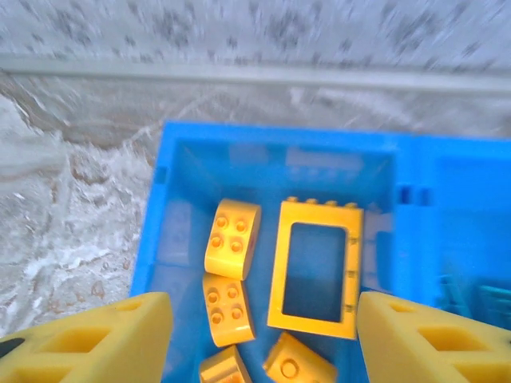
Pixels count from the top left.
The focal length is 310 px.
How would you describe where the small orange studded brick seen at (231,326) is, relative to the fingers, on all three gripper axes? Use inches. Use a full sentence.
The fingertips will meet the small orange studded brick seen at (231,326) after a gripper-frame move of 0.9 inches to the left, 5.1 inches down and 4.2 inches forward.
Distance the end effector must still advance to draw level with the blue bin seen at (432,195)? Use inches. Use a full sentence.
Counting only the direction the gripper points, the blue bin seen at (432,195) is ahead of the jaw tips by 3.3 inches.
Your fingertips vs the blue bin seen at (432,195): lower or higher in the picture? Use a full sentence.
In the picture, the fingertips appear lower than the blue bin seen at (432,195).
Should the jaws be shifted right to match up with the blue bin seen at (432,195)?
yes
